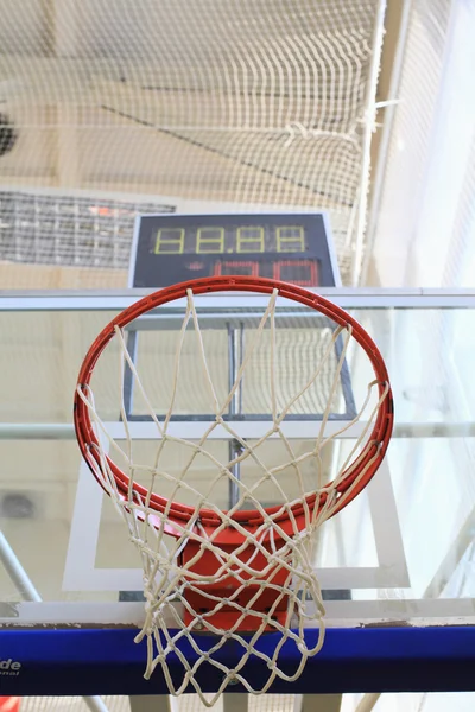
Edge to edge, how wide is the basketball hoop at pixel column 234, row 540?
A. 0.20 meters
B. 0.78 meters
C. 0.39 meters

C.

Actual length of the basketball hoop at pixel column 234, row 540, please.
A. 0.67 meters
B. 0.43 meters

A.

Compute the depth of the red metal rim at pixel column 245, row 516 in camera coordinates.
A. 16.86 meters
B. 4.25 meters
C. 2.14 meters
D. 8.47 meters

C.

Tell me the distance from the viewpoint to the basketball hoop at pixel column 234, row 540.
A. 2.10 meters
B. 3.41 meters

A.

